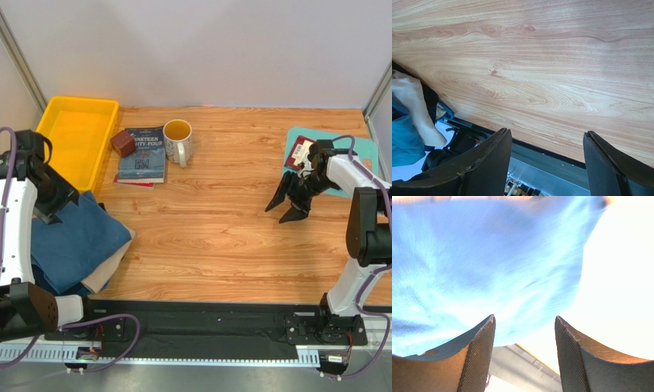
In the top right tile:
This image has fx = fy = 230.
Forward distance along the gripper's axis, fingertips to the beige shirt @ column 402, row 93? Answer in a sentence. Along the gripper's pointing direction, the beige shirt @ column 402, row 93 lies ahead of the fingertips by 0.22 m.
